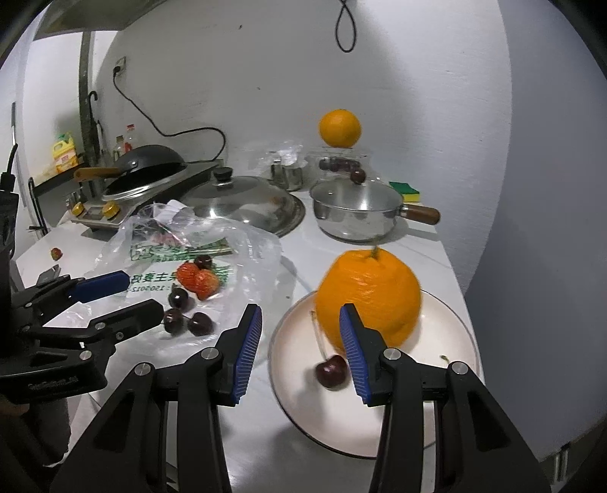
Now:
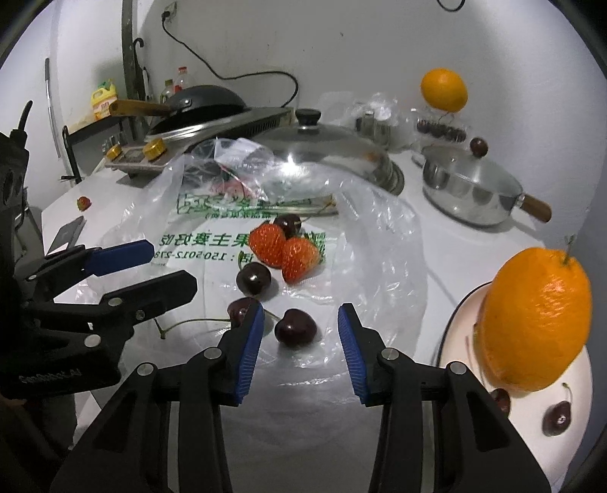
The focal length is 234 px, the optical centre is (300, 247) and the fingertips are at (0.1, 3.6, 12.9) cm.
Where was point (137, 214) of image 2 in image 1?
[104, 261]
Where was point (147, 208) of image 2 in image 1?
[110, 257]
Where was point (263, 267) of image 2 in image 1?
[183, 290]
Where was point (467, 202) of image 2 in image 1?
[346, 225]
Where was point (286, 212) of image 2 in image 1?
[204, 253]
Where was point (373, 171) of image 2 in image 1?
[274, 212]
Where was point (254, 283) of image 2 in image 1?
[177, 300]
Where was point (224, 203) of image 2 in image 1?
[163, 251]
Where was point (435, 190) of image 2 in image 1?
[321, 220]
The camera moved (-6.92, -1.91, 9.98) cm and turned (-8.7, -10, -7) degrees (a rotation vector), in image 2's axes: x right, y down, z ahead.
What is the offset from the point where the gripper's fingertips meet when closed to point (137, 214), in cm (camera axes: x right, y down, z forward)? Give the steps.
Same point in image 1: (104, 261)
Lens distortion: too large to triangulate
Depth by eye: about 19.1 cm
Right of the camera: about -16.2 cm
Down from the camera: about -3.4 cm
From the fingertips = (right, down, depth) - fingertips = (-16.2, -3.4, 19.1) - (0.1, 3.6, 12.9) = (-16.3, -7.0, 6.2) cm
If I closed now, would that point be between the fingertips? no
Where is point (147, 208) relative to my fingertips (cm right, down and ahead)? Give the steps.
Same point in image 1: (110, 257)
Lens distortion: too large to triangulate
Depth by eye: about 20.1 cm
Right of the camera: about -15.7 cm
Down from the camera: about -4.0 cm
From the fingertips = (right, down, depth) - fingertips = (-15.7, -4.0, 20.1) - (0.1, 3.6, 12.9) = (-15.8, -7.6, 7.2) cm
If I closed now, would that point be between the fingertips? no
